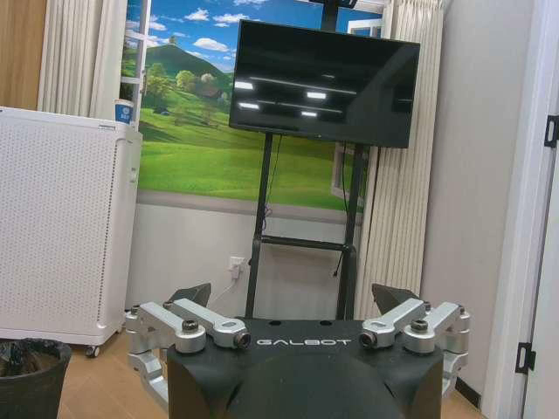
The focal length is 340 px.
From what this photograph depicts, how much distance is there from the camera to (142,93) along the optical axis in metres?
1.953

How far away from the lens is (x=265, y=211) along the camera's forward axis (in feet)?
6.673

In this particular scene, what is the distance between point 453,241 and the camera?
1.744 m

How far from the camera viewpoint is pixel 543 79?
4.378 ft

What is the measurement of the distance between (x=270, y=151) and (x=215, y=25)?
0.813m

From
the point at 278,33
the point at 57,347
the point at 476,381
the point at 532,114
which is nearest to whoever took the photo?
the point at 57,347

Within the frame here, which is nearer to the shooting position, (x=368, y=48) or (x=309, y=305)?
(x=368, y=48)

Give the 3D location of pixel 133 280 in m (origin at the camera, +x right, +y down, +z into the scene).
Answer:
(-0.827, 0.401, 1.985)

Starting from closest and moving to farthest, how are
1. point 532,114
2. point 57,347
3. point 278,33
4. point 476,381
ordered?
point 57,347 → point 532,114 → point 476,381 → point 278,33

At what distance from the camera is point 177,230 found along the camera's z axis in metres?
1.999

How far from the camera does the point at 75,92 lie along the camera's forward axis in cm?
179.2

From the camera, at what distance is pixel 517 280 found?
1349 millimetres

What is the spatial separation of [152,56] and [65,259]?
3.998ft

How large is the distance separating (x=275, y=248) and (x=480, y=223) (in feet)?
3.527

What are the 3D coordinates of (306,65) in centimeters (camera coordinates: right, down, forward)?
(16.1, -76.5, 177.1)

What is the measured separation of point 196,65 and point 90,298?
4.497 ft

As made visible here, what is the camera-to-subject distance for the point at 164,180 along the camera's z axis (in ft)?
6.500

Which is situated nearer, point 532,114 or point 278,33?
point 532,114

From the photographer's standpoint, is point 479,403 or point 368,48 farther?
point 368,48

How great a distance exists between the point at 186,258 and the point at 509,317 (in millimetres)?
1607

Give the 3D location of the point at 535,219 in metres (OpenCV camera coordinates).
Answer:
(1.040, 0.030, 1.349)

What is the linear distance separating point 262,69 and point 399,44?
74.1cm

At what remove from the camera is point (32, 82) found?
5.627 ft
